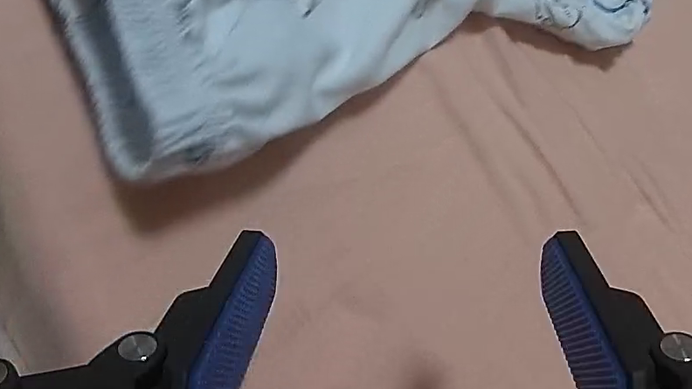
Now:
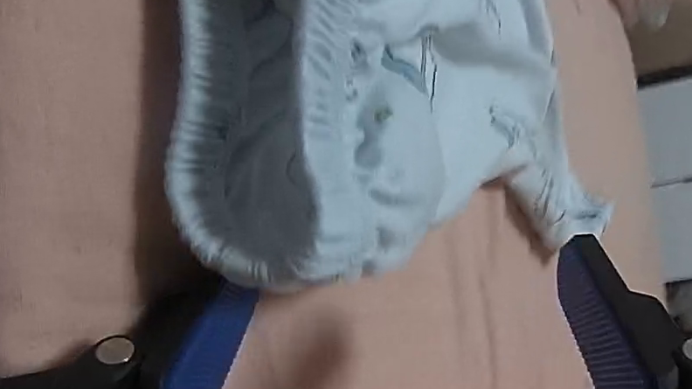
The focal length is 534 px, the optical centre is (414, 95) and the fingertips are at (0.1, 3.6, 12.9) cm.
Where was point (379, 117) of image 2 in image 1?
[226, 37]
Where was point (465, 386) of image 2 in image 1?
[519, 211]
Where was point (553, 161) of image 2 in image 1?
out of view
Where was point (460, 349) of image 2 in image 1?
[497, 179]
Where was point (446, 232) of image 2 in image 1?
[430, 86]
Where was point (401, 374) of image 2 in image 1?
[418, 222]
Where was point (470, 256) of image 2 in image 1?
[479, 95]
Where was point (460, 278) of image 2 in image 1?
[464, 119]
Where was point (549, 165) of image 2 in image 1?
out of view
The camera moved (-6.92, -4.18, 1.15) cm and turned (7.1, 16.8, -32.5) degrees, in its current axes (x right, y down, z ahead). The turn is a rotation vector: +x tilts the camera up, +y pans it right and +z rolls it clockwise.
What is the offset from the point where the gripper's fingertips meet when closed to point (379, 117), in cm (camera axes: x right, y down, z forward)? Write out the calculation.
Same point in image 1: (226, 37)
Lens distortion: small
Corrected for the turn = (226, 37) rotated by (-7.1, -16.8, 32.5) degrees = (93, -54)
Parallax in x = 93 - 379 = -286 px
Pixels from centre = 93 - 414 = -321 px
Depth = (focal length * move right - pixels from centre * move ahead) / parallax = (534 * (-6.92) - (-321) * 1.15) / (-286) = (-3695.28 - (-369.15)) / (-286) = -3326.13 / (-286) = 11.6 cm
Right of the camera = (x - centre x) * depth / focal length = (379 - 414) * 11.6 / 534 = -0.8 cm
Down from the camera = (y - centre y) * depth / focal length = (117 - 95) * 11.6 / 534 = 0.5 cm
From the fingertips = (right, down, depth) - fingertips = (-0.8, 0.5, 11.6) - (0.1, 3.6, 12.9) = (-0.9, -3.1, -1.3) cm
If I closed now, would that point be between the fingertips? no
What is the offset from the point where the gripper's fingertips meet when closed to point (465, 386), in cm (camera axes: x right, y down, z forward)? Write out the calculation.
Same point in image 1: (519, 211)
Lens distortion: large, but it has little effect on this depth
Corrected for the turn = (519, 211) rotated by (-7.1, -16.8, 32.5) degrees = (269, 276)
Parallax in x = 269 - 465 = -196 px
Pixels from centre = 269 - 414 = -145 px
Depth = (focal length * move right - pixels from centre * move ahead) / parallax = (534 * (-6.92) - (-145) * 1.15) / (-196) = (-3695.28 - (-166.75)) / (-196) = -3528.53 / (-196) = 18.0 cm
Right of the camera ~ 1.9 cm
Down from the camera ~ 11.0 cm
From the fingertips = (right, down, depth) - fingertips = (1.9, 11.0, 18.0) - (0.1, 3.6, 12.9) = (1.8, 7.4, 5.1) cm
If I closed now, would that point be between the fingertips? no
